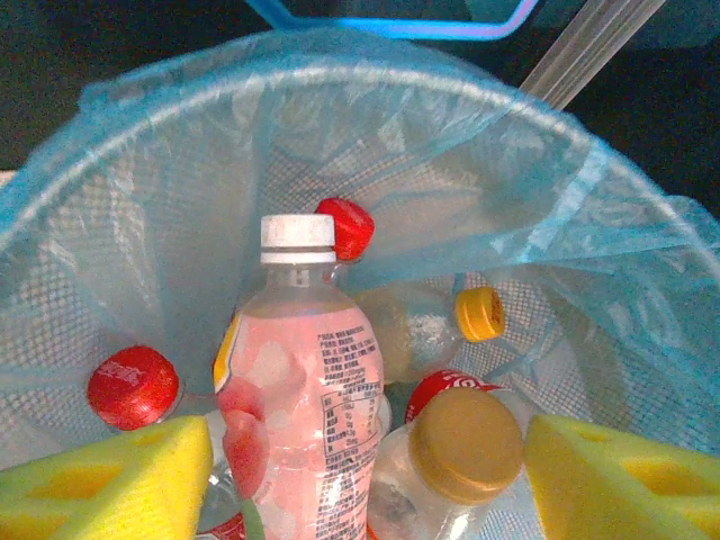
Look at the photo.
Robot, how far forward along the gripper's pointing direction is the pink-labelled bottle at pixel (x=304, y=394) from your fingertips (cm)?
5.2 cm.
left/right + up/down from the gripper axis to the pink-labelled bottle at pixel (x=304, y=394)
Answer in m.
Left 0.022 m, down 0.034 m.
